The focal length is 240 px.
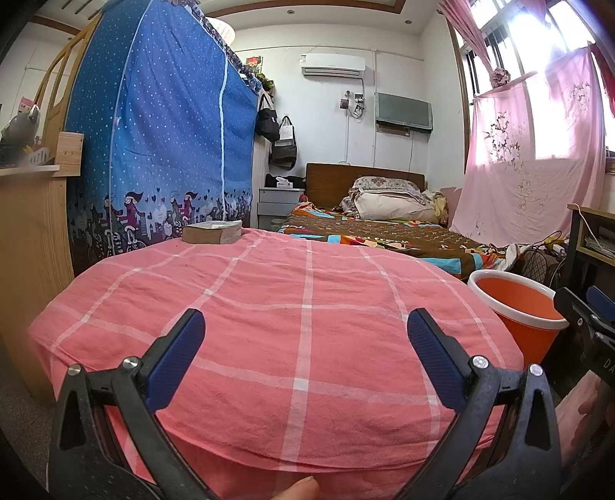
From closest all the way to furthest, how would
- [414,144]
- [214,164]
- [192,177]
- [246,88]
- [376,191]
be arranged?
1. [192,177]
2. [214,164]
3. [246,88]
4. [376,191]
5. [414,144]

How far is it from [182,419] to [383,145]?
2935mm

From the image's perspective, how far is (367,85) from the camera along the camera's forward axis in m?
2.36

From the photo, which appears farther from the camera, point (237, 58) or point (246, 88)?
point (246, 88)

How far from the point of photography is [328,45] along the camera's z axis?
2259 mm

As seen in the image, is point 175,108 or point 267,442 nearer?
point 267,442

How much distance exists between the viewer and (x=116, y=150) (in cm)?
54.6

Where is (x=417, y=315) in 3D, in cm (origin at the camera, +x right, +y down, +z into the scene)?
(5.3, 3.3, 9.8)

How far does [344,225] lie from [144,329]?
155.0cm

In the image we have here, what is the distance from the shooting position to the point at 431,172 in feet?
7.91

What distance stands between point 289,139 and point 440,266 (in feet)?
7.67

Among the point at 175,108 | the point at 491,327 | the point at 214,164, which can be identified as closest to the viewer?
the point at 491,327

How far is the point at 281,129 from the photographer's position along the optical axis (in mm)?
2558

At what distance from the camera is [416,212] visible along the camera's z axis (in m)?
2.04

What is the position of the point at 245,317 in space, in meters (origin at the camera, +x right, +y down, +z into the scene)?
(-0.052, 0.065, 0.202)

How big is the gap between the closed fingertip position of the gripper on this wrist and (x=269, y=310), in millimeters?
97

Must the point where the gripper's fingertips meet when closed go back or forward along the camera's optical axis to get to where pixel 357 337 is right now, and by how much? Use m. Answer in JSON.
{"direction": "forward", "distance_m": 0.051}

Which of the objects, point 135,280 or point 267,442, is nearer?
point 267,442

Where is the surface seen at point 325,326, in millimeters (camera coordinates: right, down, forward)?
(20, 70, 196)

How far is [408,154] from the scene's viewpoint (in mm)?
2503

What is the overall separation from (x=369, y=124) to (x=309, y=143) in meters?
0.77

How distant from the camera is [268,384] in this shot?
12.7 cm

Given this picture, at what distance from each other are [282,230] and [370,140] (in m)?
2.00

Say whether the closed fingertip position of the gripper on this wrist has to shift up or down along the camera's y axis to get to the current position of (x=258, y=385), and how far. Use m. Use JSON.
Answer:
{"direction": "down", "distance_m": 0.051}

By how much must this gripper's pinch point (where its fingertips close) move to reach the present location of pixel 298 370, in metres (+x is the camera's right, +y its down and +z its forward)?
(-0.003, 0.048, 0.011)

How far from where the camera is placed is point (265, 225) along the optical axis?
2.34 m
